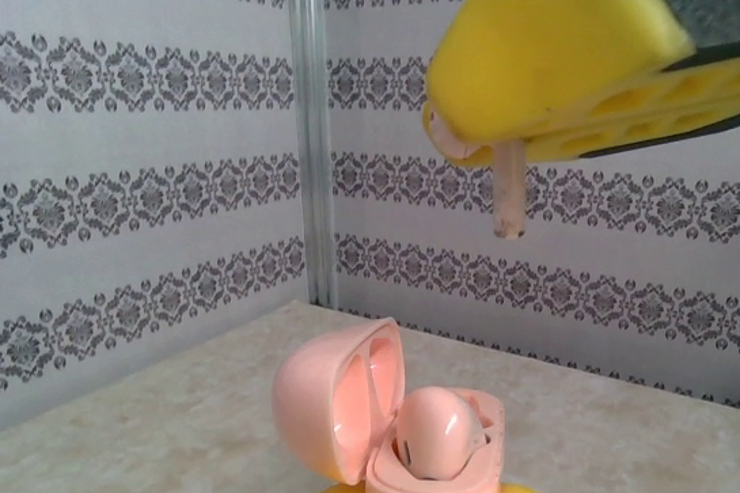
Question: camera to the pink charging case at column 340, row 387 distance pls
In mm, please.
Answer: about 81 mm

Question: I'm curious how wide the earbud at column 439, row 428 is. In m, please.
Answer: about 0.013 m

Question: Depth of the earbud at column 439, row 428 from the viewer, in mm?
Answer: about 77 mm

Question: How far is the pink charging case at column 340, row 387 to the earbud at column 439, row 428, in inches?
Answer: about 0.6 in

